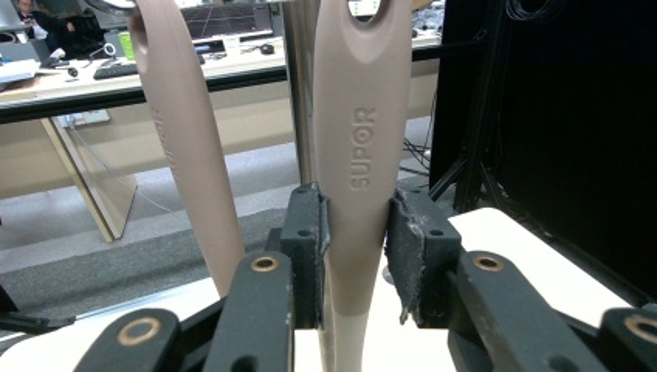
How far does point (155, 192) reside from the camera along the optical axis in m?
2.078

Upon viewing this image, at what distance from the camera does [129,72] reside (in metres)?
1.407

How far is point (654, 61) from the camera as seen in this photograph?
88.6cm

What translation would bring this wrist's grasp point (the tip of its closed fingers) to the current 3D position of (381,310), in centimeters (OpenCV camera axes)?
(6.5, 16.4, 35.0)

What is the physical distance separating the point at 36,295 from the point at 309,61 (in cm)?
187.8

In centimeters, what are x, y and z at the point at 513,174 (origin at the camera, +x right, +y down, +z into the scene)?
(77.7, -5.1, 139.8)

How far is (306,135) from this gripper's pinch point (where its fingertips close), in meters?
0.035

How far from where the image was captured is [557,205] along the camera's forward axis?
4.072 ft

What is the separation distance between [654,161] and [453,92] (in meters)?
0.676

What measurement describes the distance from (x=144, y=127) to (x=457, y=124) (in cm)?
138.1

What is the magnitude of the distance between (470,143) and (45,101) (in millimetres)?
1478

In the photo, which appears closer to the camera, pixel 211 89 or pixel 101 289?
pixel 211 89

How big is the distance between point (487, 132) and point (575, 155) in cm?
34.1

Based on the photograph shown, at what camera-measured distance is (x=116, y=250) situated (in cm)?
164.5

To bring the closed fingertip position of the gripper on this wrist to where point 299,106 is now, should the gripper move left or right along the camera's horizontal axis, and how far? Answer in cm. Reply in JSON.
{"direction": "left", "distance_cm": 2.0}

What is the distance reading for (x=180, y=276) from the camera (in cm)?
147.3

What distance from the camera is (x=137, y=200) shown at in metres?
2.013

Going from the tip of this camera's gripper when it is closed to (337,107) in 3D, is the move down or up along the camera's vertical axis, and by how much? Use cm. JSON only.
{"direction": "up", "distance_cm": 2.6}

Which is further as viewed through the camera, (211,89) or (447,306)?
(211,89)

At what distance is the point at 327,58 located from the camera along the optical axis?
0.076 metres

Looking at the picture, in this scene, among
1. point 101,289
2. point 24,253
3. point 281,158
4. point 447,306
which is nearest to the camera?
point 447,306

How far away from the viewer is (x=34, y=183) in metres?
1.482

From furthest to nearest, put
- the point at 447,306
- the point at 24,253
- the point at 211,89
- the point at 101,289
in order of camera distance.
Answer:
the point at 24,253, the point at 101,289, the point at 211,89, the point at 447,306

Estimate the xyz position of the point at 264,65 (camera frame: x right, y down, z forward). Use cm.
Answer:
(-20.3, -38.6, 107.3)

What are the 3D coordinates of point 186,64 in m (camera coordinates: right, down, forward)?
(-0.036, -0.031, 0.084)

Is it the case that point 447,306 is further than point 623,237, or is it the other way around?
point 623,237
